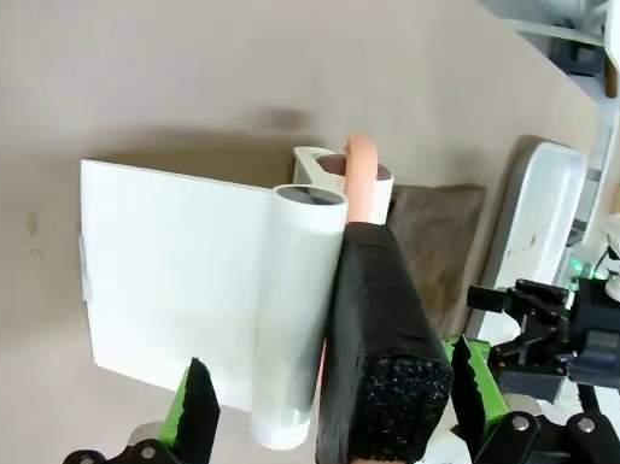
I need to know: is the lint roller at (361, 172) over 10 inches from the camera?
No.
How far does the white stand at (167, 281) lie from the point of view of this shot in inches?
6.6
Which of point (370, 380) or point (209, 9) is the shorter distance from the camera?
point (370, 380)
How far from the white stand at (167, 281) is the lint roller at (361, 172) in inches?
3.7
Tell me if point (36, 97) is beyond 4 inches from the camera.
Yes.
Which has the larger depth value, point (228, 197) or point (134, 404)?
point (134, 404)
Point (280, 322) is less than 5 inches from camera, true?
No.
